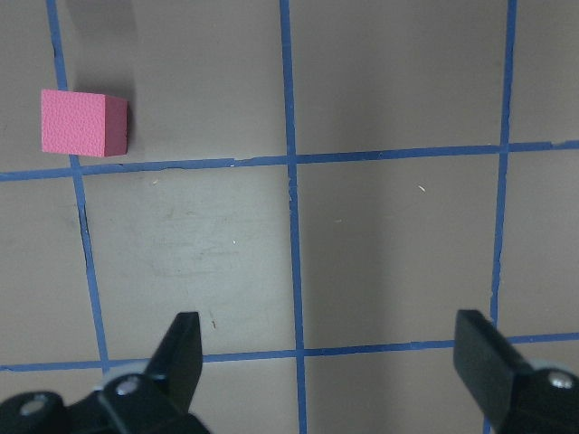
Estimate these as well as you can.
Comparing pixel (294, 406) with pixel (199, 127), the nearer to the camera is pixel (199, 127).
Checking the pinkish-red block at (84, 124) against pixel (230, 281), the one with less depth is the pinkish-red block at (84, 124).
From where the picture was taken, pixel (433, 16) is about 17.6 inches away.
